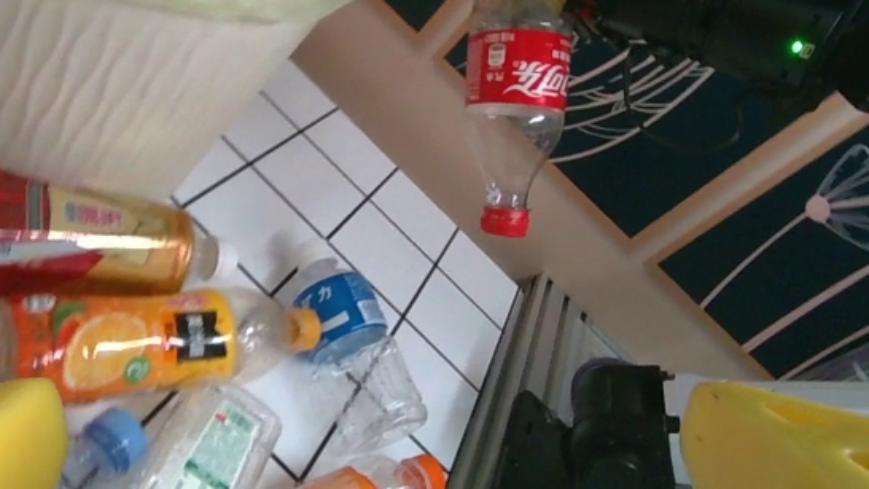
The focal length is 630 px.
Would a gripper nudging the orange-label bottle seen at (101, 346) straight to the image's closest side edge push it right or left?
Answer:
left
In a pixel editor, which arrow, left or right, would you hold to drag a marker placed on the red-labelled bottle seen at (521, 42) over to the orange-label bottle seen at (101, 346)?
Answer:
left
